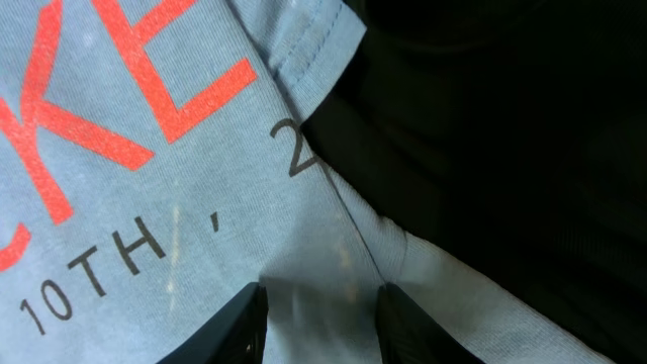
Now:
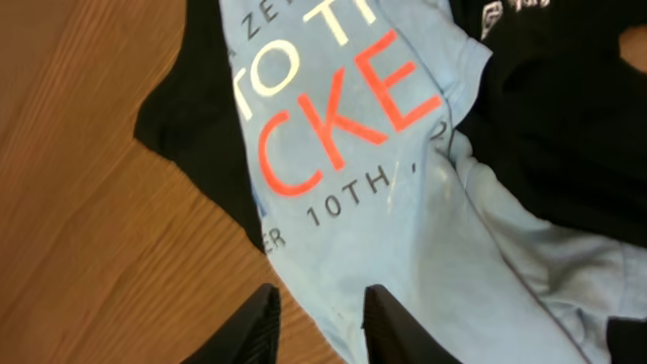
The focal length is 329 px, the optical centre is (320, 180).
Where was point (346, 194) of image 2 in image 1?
[77, 277]
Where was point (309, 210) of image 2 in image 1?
[23, 305]
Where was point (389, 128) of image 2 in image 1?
[154, 134]
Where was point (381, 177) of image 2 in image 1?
[145, 241]
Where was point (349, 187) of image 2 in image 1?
[81, 262]
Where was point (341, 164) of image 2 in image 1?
[63, 211]
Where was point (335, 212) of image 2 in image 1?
[62, 314]
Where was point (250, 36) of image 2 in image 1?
out of view
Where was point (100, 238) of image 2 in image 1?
out of view
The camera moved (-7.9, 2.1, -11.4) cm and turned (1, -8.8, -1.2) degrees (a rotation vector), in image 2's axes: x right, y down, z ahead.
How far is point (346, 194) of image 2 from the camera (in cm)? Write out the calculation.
In image 1: (77, 277)
Lens distortion: small
Corrected for the turn = (77, 277) rotated by (-1, 8.8, 1.2) degrees = (145, 270)
Disparity in x = 145 - 346 = -201 px
Pixels from centre = 145 - 320 = -175 px
Depth = (focal length * move right - pixels from centre * move ahead) / disparity = (329 * (-7.9) - (-175) * (-11.4)) / (-201) = (-2599.1 - 1995) / (-201) = -4594.1 / (-201) = 22.9 cm
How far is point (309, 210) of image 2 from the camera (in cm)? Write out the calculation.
In image 1: (23, 305)
Lens distortion: small
Corrected for the turn = (23, 305) rotated by (-1, 8.8, 1.2) degrees = (100, 292)
Disparity in x = 100 - 309 = -209 px
Pixels from centre = 100 - 320 = -220 px
Depth = (focal length * move right - pixels from centre * move ahead) / disparity = (329 * (-7.9) - (-220) * (-11.4)) / (-209) = (-2599.1 - 2508) / (-209) = -5107.1 / (-209) = 24.4 cm
